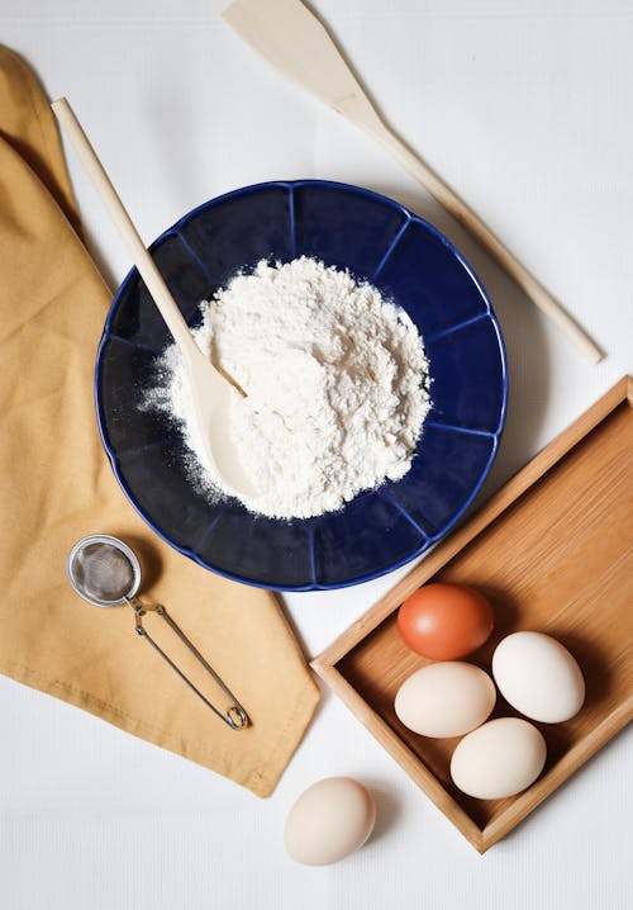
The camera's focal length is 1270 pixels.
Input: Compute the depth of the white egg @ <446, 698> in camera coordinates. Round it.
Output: 71 cm
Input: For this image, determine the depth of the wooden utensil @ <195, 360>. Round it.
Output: 69 cm
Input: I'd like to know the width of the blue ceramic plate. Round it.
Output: 23 cm
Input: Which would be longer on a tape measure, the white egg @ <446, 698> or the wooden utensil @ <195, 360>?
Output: the wooden utensil
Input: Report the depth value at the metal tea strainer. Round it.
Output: 75 cm
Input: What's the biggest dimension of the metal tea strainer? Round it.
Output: 15 cm
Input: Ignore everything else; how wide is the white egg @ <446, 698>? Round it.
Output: 4 cm
